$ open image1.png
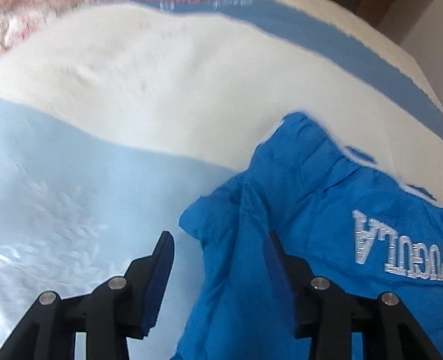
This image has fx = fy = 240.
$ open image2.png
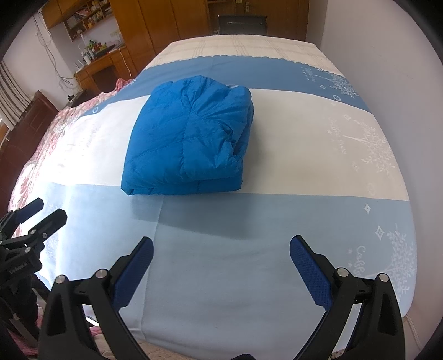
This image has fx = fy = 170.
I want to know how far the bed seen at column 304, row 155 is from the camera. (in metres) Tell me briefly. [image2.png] Close to 0.302 m.
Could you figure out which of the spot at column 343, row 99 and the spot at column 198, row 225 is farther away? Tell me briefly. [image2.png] The more distant is the spot at column 343, row 99.
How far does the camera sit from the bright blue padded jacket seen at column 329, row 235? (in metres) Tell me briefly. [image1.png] The bright blue padded jacket seen at column 329, row 235 sits about 0.180 m away.
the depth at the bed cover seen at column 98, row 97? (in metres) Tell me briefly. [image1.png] Roughly 0.249 m.
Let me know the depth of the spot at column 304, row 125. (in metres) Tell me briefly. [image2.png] 0.336 m or so.
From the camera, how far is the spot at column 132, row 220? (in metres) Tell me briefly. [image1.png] Roughly 0.199 m.
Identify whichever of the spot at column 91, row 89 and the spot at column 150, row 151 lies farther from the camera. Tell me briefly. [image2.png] The spot at column 91, row 89, I'd say.
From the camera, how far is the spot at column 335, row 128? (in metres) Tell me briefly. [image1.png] Around 0.322 m.
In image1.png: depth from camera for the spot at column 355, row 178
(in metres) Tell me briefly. It's roughly 0.209 m from the lens.
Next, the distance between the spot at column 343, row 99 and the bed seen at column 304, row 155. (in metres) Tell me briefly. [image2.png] 0.329 m
